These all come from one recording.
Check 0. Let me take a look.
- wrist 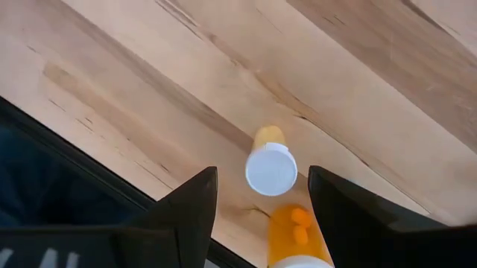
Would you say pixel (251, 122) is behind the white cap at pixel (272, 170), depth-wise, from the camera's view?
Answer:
yes
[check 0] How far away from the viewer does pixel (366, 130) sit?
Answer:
about 176 mm
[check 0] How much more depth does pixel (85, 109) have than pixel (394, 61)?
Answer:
about 33 mm
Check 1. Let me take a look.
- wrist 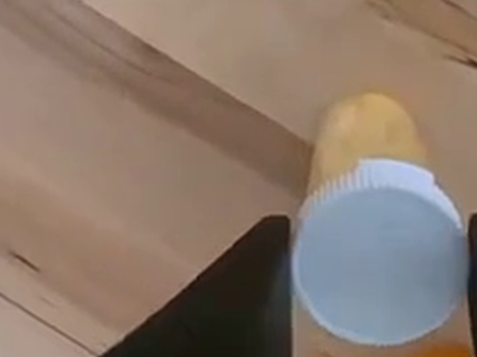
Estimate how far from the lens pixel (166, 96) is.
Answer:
about 169 mm
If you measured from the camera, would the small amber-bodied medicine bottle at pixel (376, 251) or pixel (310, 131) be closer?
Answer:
the small amber-bodied medicine bottle at pixel (376, 251)
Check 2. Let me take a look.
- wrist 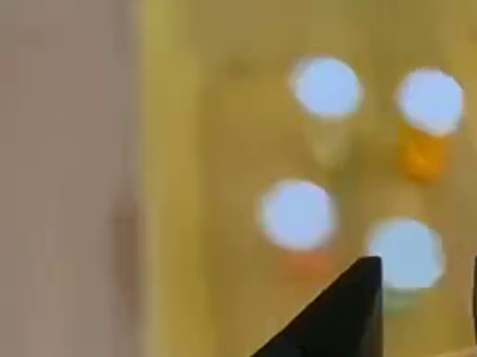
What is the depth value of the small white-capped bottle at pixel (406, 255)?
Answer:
about 203 mm
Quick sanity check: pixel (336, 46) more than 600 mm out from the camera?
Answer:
no
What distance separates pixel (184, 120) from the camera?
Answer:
about 301 mm
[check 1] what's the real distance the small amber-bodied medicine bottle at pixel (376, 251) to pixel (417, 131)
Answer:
about 67 mm
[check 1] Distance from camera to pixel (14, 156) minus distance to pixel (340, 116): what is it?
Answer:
about 24 mm
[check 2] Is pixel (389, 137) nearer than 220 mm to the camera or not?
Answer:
no
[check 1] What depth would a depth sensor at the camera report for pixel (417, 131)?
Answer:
about 163 mm
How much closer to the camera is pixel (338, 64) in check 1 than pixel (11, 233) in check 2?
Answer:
145 mm
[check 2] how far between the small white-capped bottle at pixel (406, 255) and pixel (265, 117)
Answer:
about 128 mm
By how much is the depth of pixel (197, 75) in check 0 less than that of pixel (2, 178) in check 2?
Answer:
140 mm
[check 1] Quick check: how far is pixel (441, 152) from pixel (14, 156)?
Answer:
about 100 mm
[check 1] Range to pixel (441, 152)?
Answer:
about 164 mm
